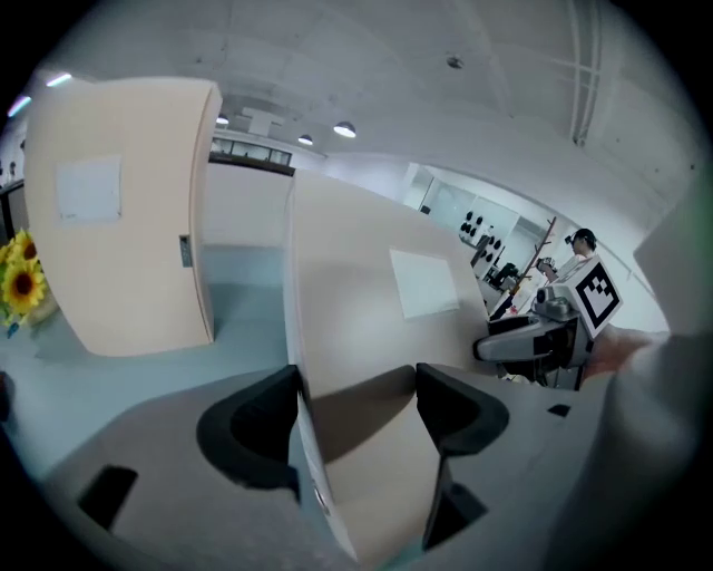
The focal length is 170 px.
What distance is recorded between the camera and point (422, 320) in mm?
134

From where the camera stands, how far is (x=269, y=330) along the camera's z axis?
0.924 feet

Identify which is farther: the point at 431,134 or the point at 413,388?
the point at 431,134

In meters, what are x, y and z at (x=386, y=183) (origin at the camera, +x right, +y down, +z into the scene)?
(0.868, -2.711, 4.171)

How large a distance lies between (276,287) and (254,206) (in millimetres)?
278

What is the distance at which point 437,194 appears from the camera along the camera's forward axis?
4.580 m

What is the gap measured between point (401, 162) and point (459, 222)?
7.518ft

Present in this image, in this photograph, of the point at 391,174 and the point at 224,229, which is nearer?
the point at 224,229

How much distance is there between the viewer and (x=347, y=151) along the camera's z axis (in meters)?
4.657

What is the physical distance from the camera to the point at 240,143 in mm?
4428

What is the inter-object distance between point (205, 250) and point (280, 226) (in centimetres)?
24.8

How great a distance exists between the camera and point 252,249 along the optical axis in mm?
483

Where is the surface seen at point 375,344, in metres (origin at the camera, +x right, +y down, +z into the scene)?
(0.015, 0.043, 0.111)

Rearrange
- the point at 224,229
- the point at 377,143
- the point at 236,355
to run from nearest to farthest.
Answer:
the point at 236,355 < the point at 224,229 < the point at 377,143

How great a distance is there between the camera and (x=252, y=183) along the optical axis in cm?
40.5

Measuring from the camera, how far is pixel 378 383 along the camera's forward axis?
10.4cm

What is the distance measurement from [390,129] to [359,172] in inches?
69.12
